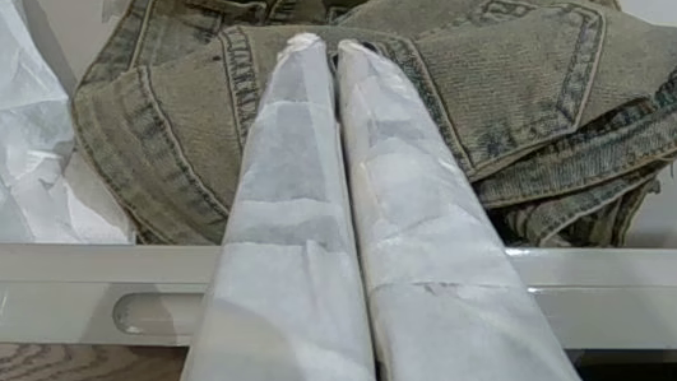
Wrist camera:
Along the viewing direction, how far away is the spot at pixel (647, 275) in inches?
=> 11.7 in
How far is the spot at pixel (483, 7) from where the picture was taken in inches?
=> 13.5 in
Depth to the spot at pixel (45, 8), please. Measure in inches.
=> 18.1 in
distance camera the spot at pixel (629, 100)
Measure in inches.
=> 12.4 in
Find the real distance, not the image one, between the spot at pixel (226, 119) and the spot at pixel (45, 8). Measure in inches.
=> 7.3 in
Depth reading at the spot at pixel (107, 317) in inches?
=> 11.2 in
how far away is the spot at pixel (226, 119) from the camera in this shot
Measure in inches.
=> 13.5 in
